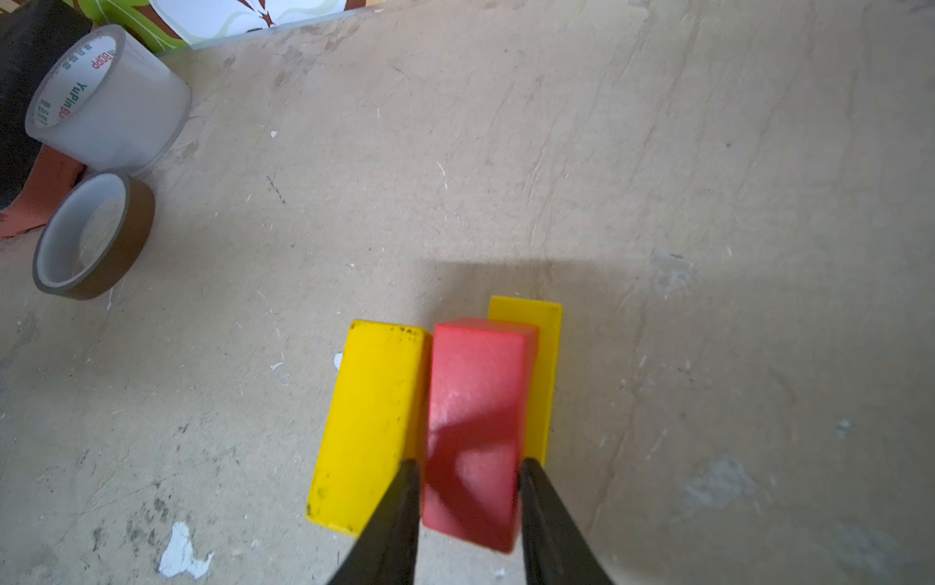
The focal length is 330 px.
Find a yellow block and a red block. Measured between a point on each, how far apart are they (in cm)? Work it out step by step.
Yellow block: at (375, 427), depth ≈ 10.0 cm
Red block: at (482, 352), depth ≈ 9.6 cm
Offset across the image ≈ 3.9 cm
Depth offset = 10.0 - 9.6 = 0.4 cm
Total distance = √(offset across the image² + depth offset²) = √(3.9² + 0.4²) = 3.9 cm
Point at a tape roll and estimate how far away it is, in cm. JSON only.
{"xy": [95, 234], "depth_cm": 25.3}
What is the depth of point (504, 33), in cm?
19.6
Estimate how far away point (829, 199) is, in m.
0.124
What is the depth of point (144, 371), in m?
0.196
